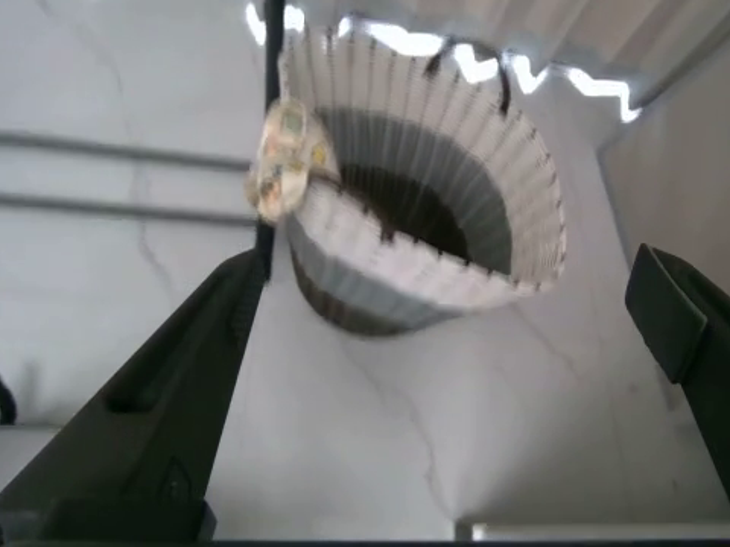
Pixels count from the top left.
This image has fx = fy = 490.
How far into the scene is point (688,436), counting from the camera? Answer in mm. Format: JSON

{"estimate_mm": 1087}

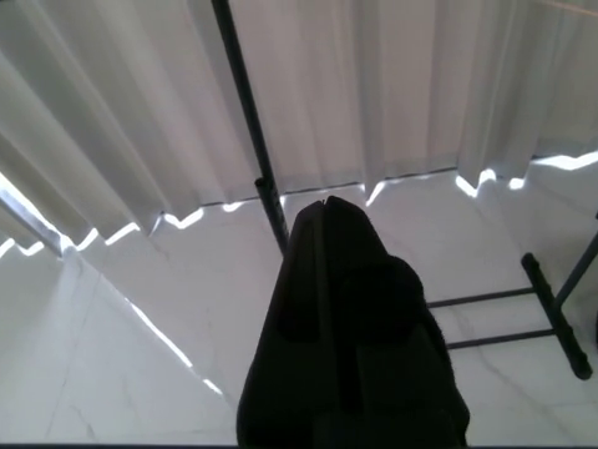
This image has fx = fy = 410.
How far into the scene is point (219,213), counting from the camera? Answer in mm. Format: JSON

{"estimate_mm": 1717}

